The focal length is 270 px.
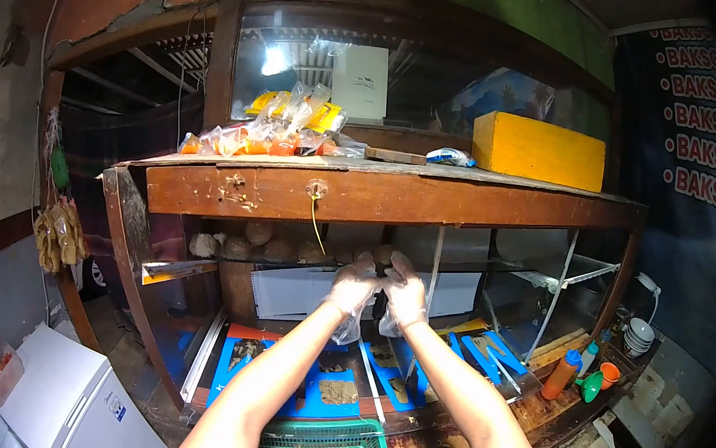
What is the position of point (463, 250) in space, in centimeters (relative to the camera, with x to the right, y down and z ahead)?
(34.5, 8.7, 83.8)

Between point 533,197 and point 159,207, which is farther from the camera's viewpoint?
point 533,197

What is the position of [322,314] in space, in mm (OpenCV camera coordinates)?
(-55, 145, 414)

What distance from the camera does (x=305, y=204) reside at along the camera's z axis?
34.1 centimetres

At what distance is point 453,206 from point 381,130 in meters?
0.403

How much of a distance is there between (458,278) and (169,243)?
95.6 centimetres

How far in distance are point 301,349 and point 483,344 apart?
0.624 meters

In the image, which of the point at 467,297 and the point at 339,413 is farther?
the point at 467,297

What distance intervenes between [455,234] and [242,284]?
67.5cm

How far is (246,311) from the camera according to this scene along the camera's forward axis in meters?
0.760

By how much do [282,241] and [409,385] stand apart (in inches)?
18.16

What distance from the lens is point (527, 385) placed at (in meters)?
0.524

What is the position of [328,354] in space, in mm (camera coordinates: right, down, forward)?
(-73, 350, 668)

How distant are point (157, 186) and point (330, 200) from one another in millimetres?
244

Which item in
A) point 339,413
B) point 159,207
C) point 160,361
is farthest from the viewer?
point 339,413

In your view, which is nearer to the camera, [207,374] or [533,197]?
[533,197]

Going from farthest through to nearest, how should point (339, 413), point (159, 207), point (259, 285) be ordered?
point (259, 285)
point (339, 413)
point (159, 207)

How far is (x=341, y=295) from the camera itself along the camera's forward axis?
0.441m

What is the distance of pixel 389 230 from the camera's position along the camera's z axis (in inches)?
29.75

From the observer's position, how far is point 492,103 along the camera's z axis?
2.212 meters

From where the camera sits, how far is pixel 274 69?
68.20 inches

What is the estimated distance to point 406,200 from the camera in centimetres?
36.0

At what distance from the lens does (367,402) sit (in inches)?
20.19
